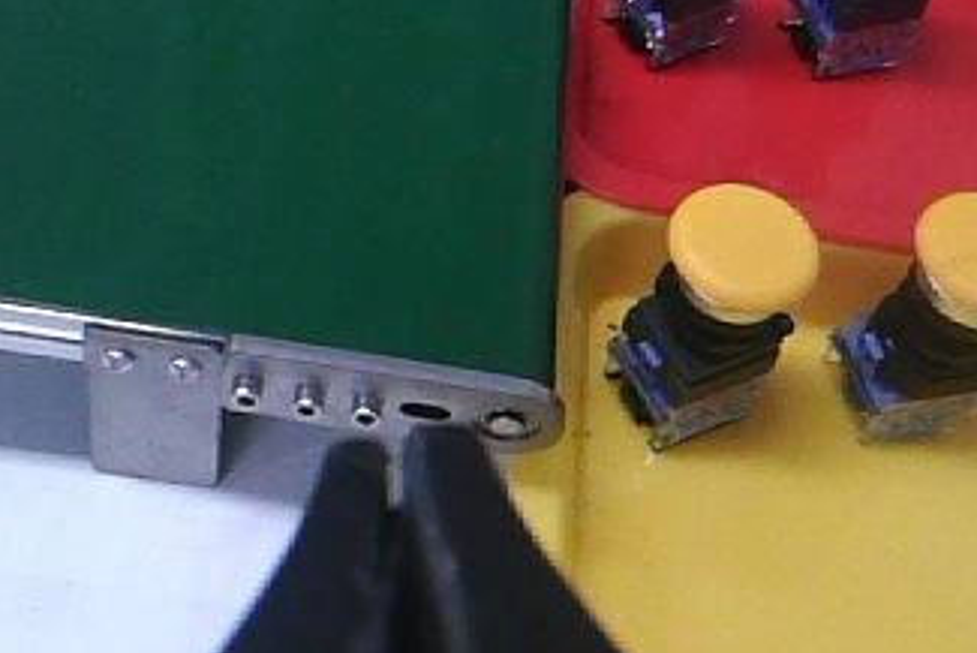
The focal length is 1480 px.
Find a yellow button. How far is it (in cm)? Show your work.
Pixel: (741, 239)
Edges: (712, 187), (774, 311)
Size in pixels = √((774 − 712)² + (311 − 187)²) = 139 px
Physical size ≈ 3.6 cm
Depth = focal length × physical size / size in pixels = 1480 × 3.6 / 139 = 38.3 cm
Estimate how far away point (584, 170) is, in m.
0.433
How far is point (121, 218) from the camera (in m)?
0.360
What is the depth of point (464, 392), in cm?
34.1
